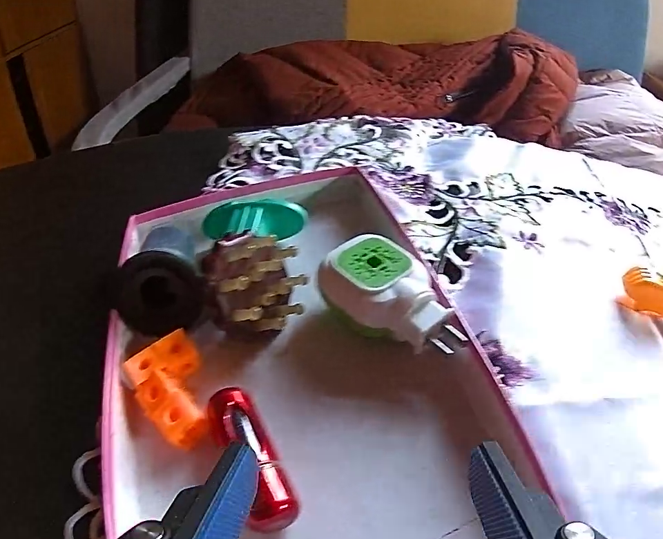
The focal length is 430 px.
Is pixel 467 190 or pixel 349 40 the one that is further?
pixel 349 40

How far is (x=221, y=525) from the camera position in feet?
0.262

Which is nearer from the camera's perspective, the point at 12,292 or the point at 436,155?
the point at 12,292

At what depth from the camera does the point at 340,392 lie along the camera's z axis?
0.216 meters

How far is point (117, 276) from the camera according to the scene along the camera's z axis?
228 mm

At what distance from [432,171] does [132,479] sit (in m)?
0.352

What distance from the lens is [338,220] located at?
326 millimetres

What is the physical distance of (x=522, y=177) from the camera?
1.287ft

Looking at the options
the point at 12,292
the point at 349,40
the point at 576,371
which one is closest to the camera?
the point at 576,371

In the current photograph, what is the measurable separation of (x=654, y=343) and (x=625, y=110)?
22.95 inches

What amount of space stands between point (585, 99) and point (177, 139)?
712mm

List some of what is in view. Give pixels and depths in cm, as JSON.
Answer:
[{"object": "orange clip", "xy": [659, 291], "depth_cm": 24.6}, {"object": "brown studded massager", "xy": [251, 291], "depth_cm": 22.2}, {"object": "pink-rimmed tray", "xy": [383, 463], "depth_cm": 18.5}, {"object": "dark cylinder", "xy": [158, 295], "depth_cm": 24.0}, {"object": "embroidered tablecloth", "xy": [579, 240], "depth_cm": 31.9}, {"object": "red metallic tube", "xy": [276, 499], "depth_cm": 15.4}]

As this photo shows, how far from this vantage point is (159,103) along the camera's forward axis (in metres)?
0.964

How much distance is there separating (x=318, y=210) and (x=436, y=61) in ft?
1.790

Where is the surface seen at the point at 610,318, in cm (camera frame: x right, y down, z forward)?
(19.8, 2.9, 25.4)

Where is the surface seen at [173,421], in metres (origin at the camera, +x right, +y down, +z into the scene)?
(-0.079, 0.071, 0.188)

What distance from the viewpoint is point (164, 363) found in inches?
8.28

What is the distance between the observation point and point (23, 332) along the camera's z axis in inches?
10.41
